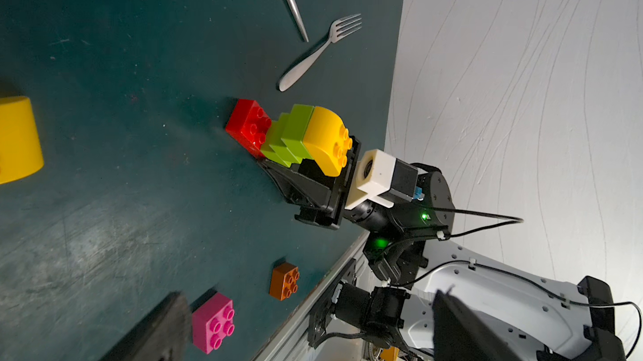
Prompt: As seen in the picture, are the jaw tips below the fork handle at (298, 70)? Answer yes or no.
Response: Yes

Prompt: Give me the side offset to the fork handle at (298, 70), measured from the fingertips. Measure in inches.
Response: left: 0.7

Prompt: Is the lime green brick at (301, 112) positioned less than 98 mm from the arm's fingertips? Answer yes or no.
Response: No

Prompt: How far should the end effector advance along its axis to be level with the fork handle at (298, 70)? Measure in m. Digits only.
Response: 0.286

